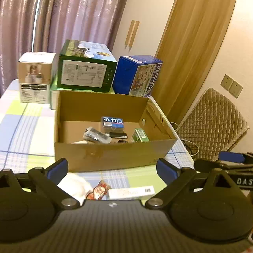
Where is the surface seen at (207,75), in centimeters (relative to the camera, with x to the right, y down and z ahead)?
(62.8, -38.5, 96.0)

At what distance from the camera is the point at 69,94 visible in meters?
0.432

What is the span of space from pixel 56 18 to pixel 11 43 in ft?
1.705

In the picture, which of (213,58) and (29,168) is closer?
(29,168)

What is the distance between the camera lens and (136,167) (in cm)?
46.1

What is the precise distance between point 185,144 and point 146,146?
0.802m

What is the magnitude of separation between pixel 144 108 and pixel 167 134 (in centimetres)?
16.8

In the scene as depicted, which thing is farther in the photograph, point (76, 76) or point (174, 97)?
point (174, 97)

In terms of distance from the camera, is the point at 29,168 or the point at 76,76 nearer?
the point at 29,168

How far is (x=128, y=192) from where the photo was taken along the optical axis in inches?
13.56

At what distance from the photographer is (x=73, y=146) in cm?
29.6

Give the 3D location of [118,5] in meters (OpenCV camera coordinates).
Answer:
(-0.048, -1.178, 1.083)

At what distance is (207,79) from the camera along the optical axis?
3.175ft

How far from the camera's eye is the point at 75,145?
0.967 ft

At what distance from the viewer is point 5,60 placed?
1.011 meters

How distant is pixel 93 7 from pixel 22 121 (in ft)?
4.115

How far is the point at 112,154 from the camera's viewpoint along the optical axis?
0.360 meters

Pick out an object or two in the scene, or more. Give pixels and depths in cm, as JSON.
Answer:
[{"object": "grey wrapped pack", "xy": [96, 136], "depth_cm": 47.0}, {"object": "blue milk carton", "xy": [137, 76], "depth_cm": 57.4}, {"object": "small green box", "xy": [140, 135], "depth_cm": 49.1}, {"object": "white carton", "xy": [35, 77], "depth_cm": 44.5}, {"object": "desk", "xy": [18, 127], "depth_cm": 40.5}, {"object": "blue flat case", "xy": [112, 124], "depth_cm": 52.1}]
